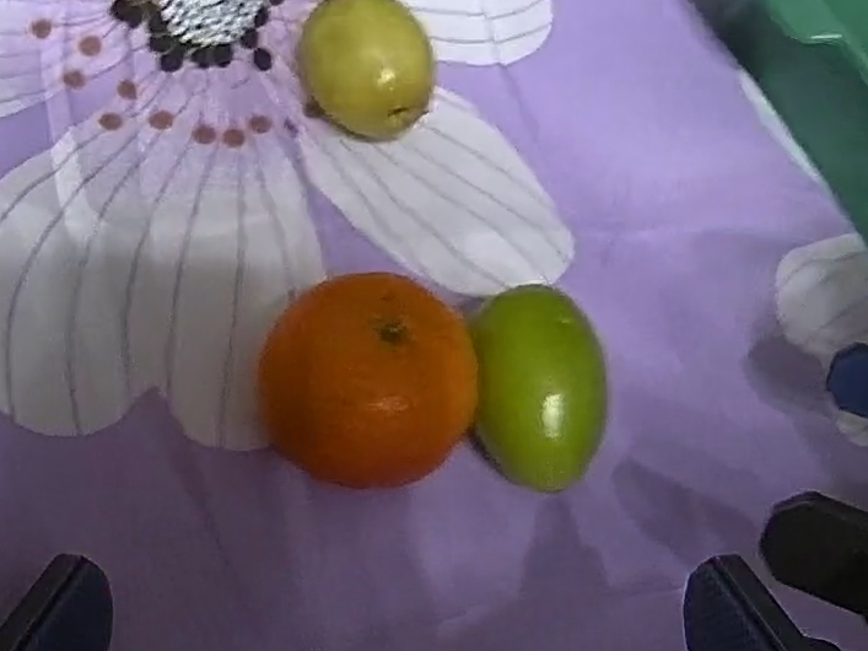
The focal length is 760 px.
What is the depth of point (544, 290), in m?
0.165
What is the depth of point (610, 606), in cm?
15.3
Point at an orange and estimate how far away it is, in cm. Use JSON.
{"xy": [368, 377], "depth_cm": 13.3}
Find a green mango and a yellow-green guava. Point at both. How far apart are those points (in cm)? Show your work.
Green mango: pixel (540, 387), depth ≈ 15.1 cm
Yellow-green guava: pixel (368, 62), depth ≈ 18.3 cm
Difference in the image plane ≈ 8.9 cm
Depth difference = 18.3 − 15.1 = 3.2 cm
Straight-line distance = √(difference in the image plane² + depth difference²) = √(8.9² + 3.2²) = 9.5 cm
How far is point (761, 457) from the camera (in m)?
0.196
